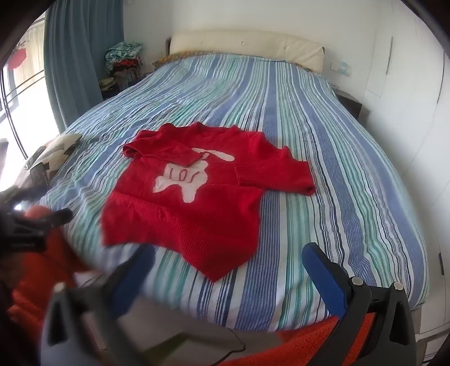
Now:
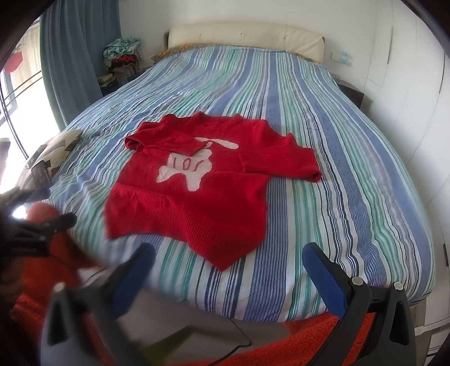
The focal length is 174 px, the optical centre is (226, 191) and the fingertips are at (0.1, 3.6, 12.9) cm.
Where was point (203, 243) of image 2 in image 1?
[197, 255]
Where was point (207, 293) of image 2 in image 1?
[199, 302]
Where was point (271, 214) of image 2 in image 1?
[264, 228]
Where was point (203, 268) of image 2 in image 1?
[196, 278]
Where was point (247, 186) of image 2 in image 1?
[241, 200]
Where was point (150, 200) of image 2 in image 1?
[146, 210]
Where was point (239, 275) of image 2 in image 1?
[231, 286]
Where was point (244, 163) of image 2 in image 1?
[239, 176]
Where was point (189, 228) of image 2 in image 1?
[183, 239]
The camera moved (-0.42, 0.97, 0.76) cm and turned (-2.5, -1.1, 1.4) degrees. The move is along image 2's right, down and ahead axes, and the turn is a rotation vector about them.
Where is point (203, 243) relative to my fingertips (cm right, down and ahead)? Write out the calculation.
Same point in image 1: (197, 255)
Lens distortion: small
With the camera's turn undone = (197, 255) rotated by (2.5, 1.1, -1.4) degrees = (202, 247)
Parallax in y = 247 - 243 = 4 px, too small to triangulate
Depth by eye ≈ 24.2 cm
Right of the camera ≈ -3.3 cm
Down from the camera ≈ 7.5 cm
From the fingertips = (right, down, depth) - fingertips = (-3.3, 7.5, 24.2) - (0.1, 3.6, 12.9) = (-3.4, 3.9, 11.3) cm
Is that point where the fingertips would close? no
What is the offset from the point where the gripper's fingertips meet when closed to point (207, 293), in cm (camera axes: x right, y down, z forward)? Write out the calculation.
Same point in image 1: (199, 302)
Lens distortion: too large to triangulate
Depth by eye ≈ 21.6 cm
Right of the camera ≈ -2.8 cm
Down from the camera ≈ 14.5 cm
From the fingertips = (right, down, depth) - fingertips = (-2.8, 14.5, 21.6) - (0.1, 3.6, 12.9) = (-2.9, 10.9, 8.7) cm
Is that point where the fingertips would close? no
